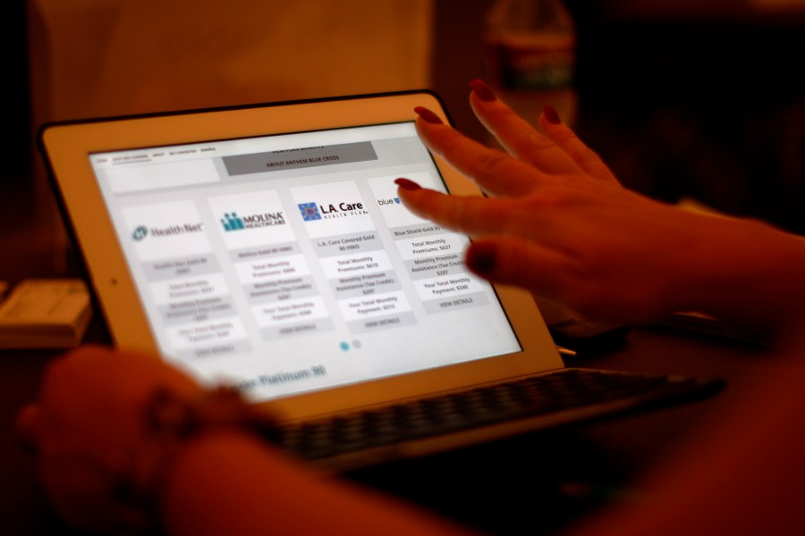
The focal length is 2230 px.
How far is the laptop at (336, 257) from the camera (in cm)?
123.1
